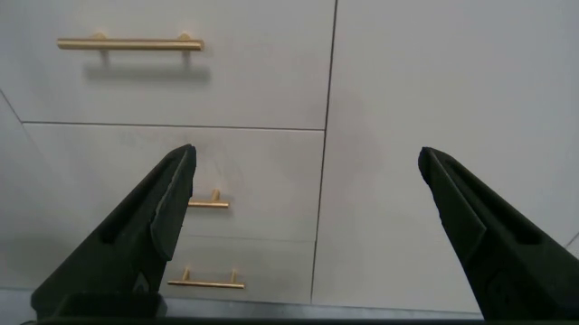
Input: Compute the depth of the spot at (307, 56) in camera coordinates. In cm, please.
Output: 31.1
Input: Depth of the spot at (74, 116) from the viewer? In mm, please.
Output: 365
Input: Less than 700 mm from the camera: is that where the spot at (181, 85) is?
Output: yes
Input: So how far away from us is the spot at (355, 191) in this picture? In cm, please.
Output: 44.2
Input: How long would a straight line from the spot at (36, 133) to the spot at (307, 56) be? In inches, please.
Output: 14.4
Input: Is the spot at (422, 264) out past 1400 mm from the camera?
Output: no
